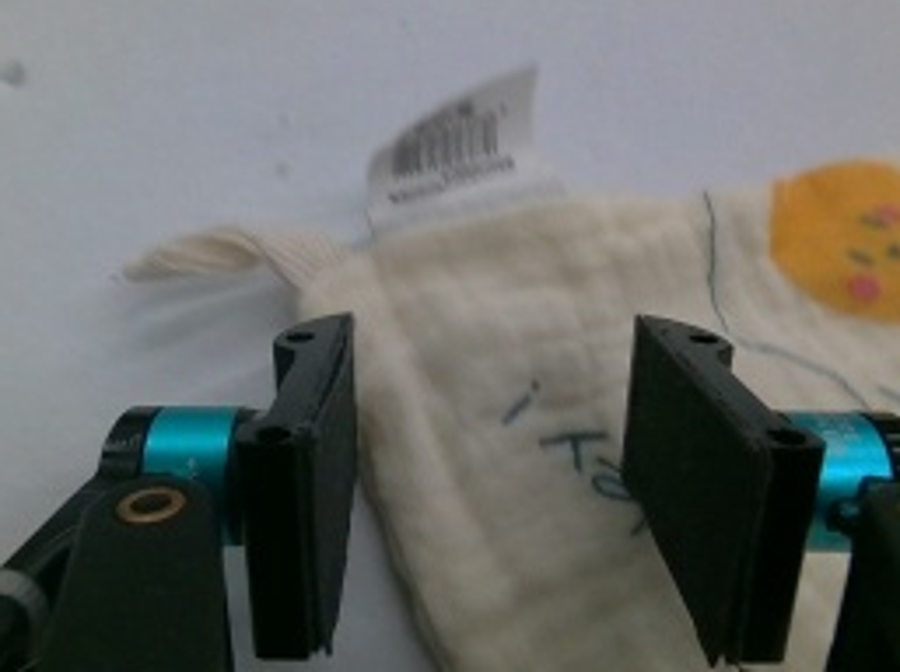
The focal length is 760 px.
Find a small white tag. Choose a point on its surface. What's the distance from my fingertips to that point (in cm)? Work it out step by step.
Where the fingertips would meet: pixel (485, 393), depth ≈ 11.4 cm
Small white tag: pixel (460, 166), depth ≈ 12.8 cm
Forward = object depth - fingertip depth = 12.8 - 11.4 = 1.4 cm
Right of the fingertips ≈ -0.3 cm
Down from the fingertips ≈ -3.7 cm
Distance = √(forward² + right² + down²) = √(1.4² + (-0.3)² + (-3.7)²) = 4.0 cm
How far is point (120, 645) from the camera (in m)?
0.053
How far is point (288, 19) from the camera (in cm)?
16.0
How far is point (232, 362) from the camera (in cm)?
11.9
